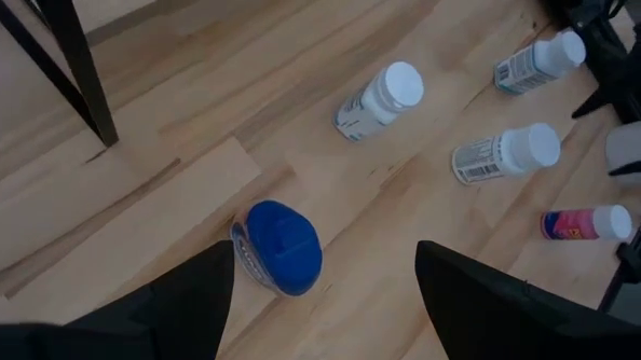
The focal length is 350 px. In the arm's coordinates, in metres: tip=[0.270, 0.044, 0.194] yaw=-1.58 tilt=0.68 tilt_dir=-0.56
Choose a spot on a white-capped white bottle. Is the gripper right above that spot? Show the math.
White-capped white bottle: at (390, 95)
Where the gripper would land: (216, 268)
Offset right in the picture ≈ 0.117 m
Offset up in the picture ≈ 0.138 m
Picture right, in the arm's axes = (cos(yaw), sin(yaw)) = (cos(-1.58), sin(-1.58)) = (-0.009, -1.000)
Picture up, in the arm's axes = (-sin(yaw), cos(yaw)) = (1.000, -0.009)
Move = offset right × picture right + offset up × picture up = 0.117 × (-0.009, -1.000) + 0.138 × (1.000, -0.009) = (0.137, -0.118) m
New position = tip + move = (0.270, 0.044) + (0.137, -0.118) = (0.407, -0.074) m
Distance to move = √(0.137² + (-0.118)²) = 0.181 m
Lined up (within 0.02 m)? 0.181 ≥ 0.02, so no
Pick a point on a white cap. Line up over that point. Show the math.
White cap: at (611, 216)
Where the gripper would land: (216, 268)
Offset right in the picture ≈ 0.415 m
Offset up in the picture ≈ 0.058 m
Picture right, in the arm's axes = (cos(yaw), sin(yaw)) = (cos(-1.58), sin(-1.58)) = (-0.009, -1.000)
Picture up, in the arm's axes = (-sin(yaw), cos(yaw)) = (1.000, -0.009)
Move = offset right × picture right + offset up × picture up = 0.415 × (-0.009, -1.000) + 0.058 × (1.000, -0.009) = (0.054, -0.416) m
New position = tip + move = (0.270, 0.044) + (0.054, -0.416) = (0.324, -0.372) m
Distance to move = √(0.054² + (-0.416)²) = 0.419 m
Lined up to begin with (within 0.02 m)? 0.419 ≥ 0.02, so no
